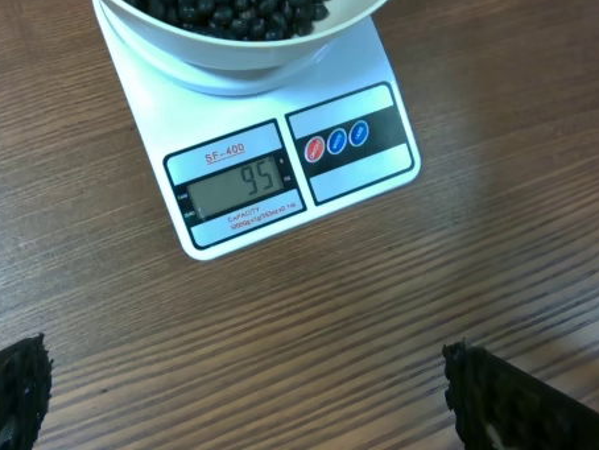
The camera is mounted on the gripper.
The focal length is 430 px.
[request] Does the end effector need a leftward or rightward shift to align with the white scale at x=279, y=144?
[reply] Going by the photo, right.
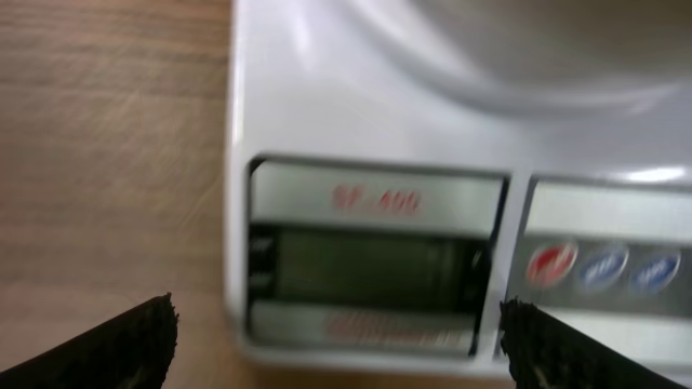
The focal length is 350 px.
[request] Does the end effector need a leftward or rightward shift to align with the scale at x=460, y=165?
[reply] Going by the photo, right.
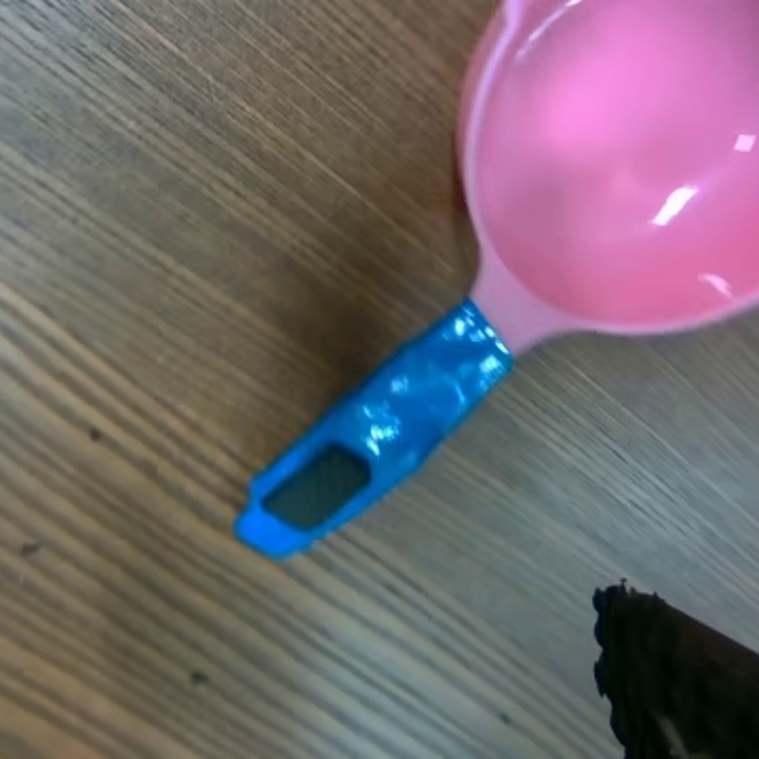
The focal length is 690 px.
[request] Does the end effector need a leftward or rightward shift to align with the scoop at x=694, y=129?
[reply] Going by the photo, right.
